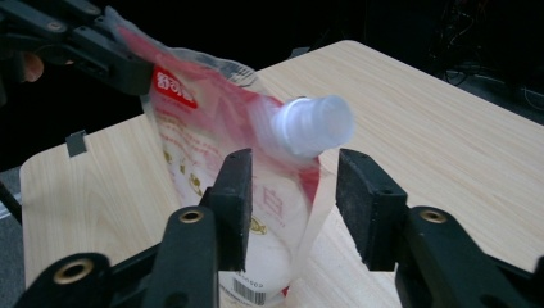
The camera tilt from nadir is 44 deg.
